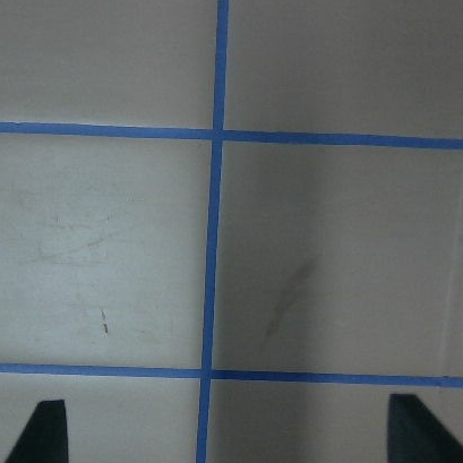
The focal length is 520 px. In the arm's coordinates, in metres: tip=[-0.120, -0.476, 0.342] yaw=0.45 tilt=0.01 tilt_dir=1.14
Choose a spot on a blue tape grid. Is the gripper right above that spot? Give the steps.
Blue tape grid: at (214, 232)
Where the gripper would land: (195, 242)
Error right in the image ≈ 0.019 m
Error up in the image ≈ 0.010 m
Image right, in the arm's axes = (cos(yaw), sin(yaw)) = (cos(0.45), sin(0.45)) = (0.900, 0.435)
Image up, in the arm's axes = (-sin(yaw), cos(yaw)) = (-0.435, 0.900)
Move = error right × image right + error up × image up = 0.019 × (0.900, 0.435) + 0.010 × (-0.435, 0.900) = (0.013, 0.017) m
Goal = tip + move = (-0.120, -0.476) + (0.013, 0.017) = (-0.107, -0.459) m
Length of the move = √(0.013² + 0.017²) = 0.021 m
Lined up (within 0.02 m)? 0.021 ≥ 0.02, so no
